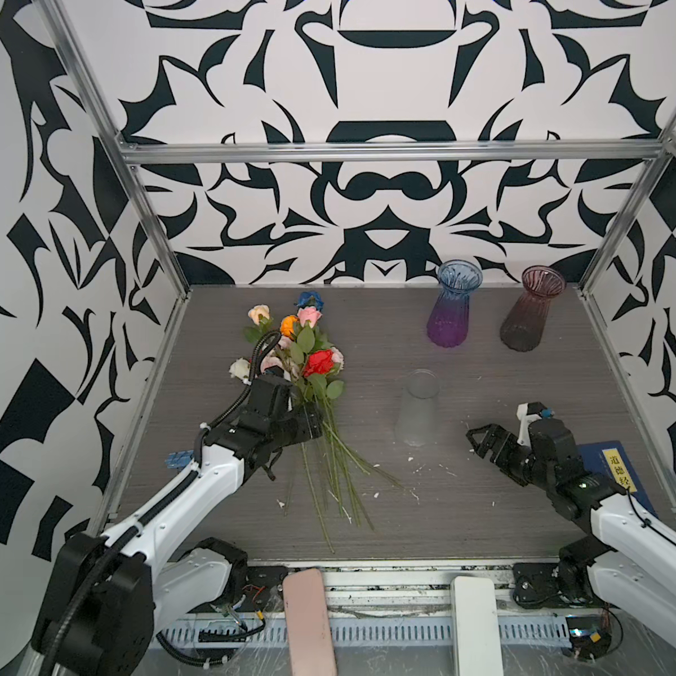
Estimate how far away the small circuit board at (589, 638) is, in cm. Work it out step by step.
Opposite edges: (568, 638), (610, 638)
Actual size ≈ 6.8 cm
Size in the image = 610 - 568 = 42 px
Focal length ≈ 430 px
Distance = focal length * actual size / size in the image = 430 * 6.8 / 42 = 69.6 cm
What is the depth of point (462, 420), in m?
0.973
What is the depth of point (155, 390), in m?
1.075
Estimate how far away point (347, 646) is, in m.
0.700
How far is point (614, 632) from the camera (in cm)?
71.3
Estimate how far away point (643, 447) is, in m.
0.956
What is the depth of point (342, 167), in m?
1.015
